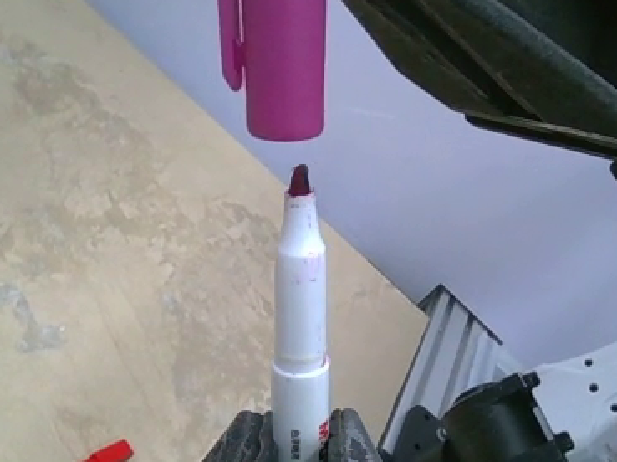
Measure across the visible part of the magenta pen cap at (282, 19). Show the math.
True size ≈ 1.5 cm
Edges: (219, 19), (326, 19)
Size in pixels = 326 - 219 = 107 px
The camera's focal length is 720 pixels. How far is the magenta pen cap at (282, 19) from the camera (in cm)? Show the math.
Depth = focal length * true size / size in pixels = 720 * 1.5 / 107 = 10.1 cm
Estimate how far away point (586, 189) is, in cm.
70.7
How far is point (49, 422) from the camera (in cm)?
43.0
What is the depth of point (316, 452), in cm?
12.2
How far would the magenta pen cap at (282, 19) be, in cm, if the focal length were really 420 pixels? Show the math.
Depth = focal length * true size / size in pixels = 420 * 1.5 / 107 = 5.9 cm
